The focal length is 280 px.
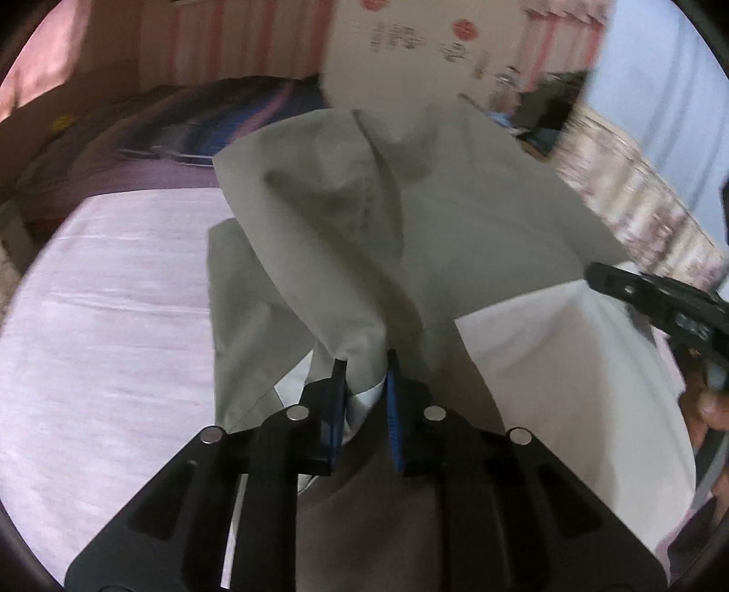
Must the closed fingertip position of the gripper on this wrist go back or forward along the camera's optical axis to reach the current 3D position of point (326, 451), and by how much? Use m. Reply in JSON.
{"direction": "back", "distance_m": 0.067}

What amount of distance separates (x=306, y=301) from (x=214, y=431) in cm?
6.0

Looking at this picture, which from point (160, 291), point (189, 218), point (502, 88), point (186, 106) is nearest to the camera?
point (160, 291)

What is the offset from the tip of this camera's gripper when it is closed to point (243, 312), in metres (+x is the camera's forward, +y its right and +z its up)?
(0.022, -0.071, 0.023)

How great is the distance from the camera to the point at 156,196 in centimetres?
27.4

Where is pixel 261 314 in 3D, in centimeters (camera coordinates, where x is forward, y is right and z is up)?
(15.2, -5.9, -1.3)

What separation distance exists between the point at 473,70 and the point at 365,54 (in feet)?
3.012

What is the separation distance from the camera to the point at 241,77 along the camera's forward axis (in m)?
1.954

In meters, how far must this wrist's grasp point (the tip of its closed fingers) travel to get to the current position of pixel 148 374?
0.157

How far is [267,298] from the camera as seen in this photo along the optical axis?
0.158m

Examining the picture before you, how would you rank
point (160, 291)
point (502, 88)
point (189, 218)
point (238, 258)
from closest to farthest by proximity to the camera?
point (238, 258), point (160, 291), point (189, 218), point (502, 88)

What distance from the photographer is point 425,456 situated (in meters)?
0.061

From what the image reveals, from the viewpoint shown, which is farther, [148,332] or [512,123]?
[512,123]

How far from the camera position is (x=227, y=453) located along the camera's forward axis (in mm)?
62

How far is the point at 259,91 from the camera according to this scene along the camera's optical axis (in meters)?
1.499

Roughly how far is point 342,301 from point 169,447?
0.149 m

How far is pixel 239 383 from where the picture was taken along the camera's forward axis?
5.37 inches

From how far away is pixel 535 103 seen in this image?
1065 millimetres

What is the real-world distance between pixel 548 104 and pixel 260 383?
5.456 ft

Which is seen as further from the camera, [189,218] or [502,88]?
[502,88]

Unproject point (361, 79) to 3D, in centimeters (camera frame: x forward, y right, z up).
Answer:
(178.4, -2.5, 171.2)

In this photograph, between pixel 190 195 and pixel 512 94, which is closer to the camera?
pixel 190 195

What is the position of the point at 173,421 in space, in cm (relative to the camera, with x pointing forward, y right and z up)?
(13.6, -12.4, -8.4)

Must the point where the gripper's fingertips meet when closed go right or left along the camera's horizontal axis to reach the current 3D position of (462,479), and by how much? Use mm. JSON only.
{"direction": "right", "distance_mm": 22}

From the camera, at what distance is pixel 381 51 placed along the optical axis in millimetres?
1600

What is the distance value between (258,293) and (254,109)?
1.476m

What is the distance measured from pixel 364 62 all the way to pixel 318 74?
2.361 feet
